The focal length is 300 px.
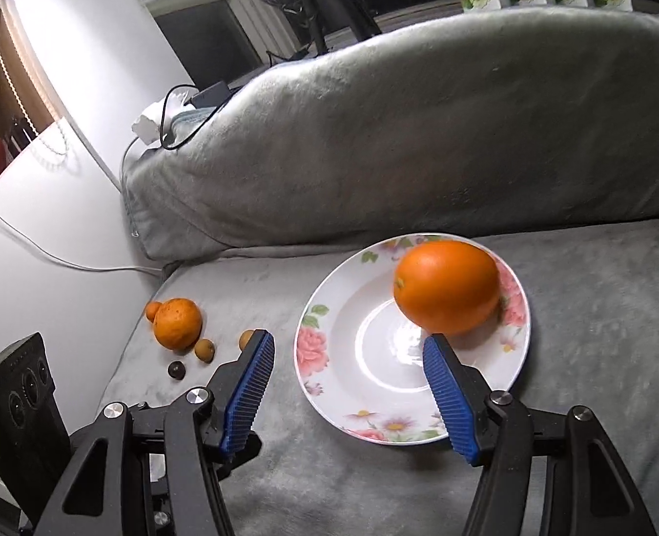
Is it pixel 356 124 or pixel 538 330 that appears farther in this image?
pixel 356 124

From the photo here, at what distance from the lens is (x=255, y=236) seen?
0.410m

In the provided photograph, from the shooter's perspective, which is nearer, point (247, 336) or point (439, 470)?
point (439, 470)

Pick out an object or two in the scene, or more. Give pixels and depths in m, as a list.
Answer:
- floral plate [324, 348]: 0.242 m

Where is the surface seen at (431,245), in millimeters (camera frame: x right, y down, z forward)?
(68, -15, 192)

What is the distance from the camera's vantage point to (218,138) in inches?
11.00

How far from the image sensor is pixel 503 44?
0.137 m

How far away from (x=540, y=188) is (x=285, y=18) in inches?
40.33

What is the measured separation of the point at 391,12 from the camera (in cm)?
66.6

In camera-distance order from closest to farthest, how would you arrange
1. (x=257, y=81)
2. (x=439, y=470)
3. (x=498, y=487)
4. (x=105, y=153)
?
(x=498, y=487), (x=439, y=470), (x=257, y=81), (x=105, y=153)

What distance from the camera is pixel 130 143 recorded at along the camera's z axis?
430mm

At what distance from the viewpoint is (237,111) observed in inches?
10.19

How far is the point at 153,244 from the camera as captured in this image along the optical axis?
0.455 meters

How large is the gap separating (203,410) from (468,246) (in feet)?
0.586

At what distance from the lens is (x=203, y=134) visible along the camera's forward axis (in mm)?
291

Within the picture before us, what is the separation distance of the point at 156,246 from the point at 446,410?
50.8 centimetres

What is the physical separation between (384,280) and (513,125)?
0.173 metres

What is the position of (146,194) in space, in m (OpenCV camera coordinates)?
(-0.306, -0.120, 0.423)
